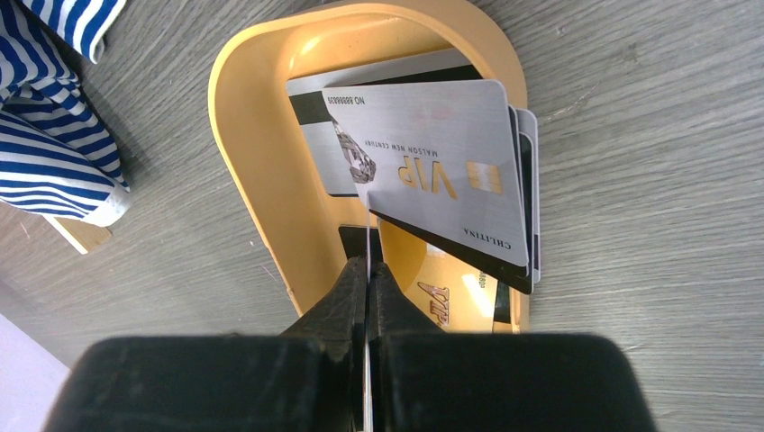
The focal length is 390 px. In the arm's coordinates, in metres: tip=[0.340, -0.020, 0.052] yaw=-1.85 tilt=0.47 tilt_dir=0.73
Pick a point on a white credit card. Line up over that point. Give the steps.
White credit card: at (422, 130)
Spot straight below the gripper: (393, 230)
Gap right in the picture ≈ 0.015 m
Gap up in the picture ≈ 0.055 m
Picture right, in the arm's axes = (cos(yaw), sin(yaw)) = (cos(-1.85), sin(-1.85)) = (-0.276, -0.961)
Picture up, in the arm's axes = (-sin(yaw), cos(yaw)) = (0.961, -0.276)
Move = gap right × picture right + gap up × picture up = 0.015 × (-0.276, -0.961) + 0.055 × (0.961, -0.276) = (0.049, -0.030) m
New position = tip + move = (0.340, -0.020) + (0.049, -0.030) = (0.389, -0.050) m
Distance to move = √(0.049² + (-0.030)²) = 0.057 m
Lined up before moving (within 0.02 m)? 0.057 ≥ 0.02, so no
